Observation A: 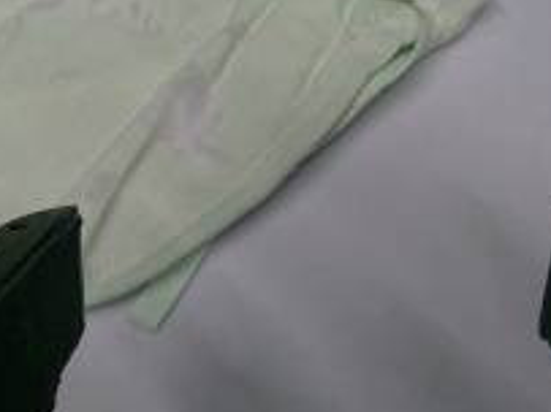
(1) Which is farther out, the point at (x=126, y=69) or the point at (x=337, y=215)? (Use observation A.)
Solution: the point at (x=126, y=69)
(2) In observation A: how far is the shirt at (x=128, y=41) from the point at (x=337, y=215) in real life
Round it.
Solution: around 8 cm
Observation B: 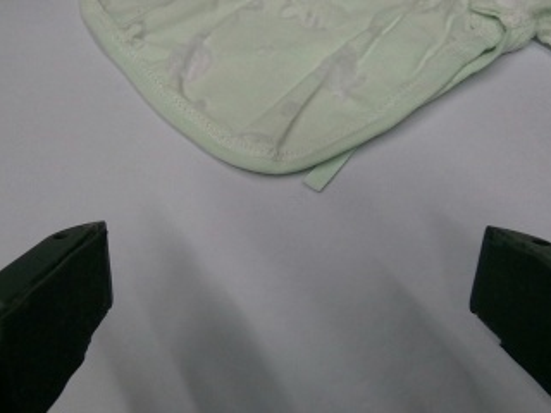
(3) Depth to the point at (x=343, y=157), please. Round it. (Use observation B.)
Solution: around 14 cm
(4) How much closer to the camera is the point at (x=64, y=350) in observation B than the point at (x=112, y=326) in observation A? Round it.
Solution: 6 cm
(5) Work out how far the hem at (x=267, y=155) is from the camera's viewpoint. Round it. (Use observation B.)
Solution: around 14 cm
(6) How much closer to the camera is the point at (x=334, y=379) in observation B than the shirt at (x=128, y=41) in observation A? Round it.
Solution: 6 cm
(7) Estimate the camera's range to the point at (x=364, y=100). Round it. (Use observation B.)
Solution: around 15 cm
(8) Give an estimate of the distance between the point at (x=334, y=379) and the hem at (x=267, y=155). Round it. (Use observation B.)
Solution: around 8 cm
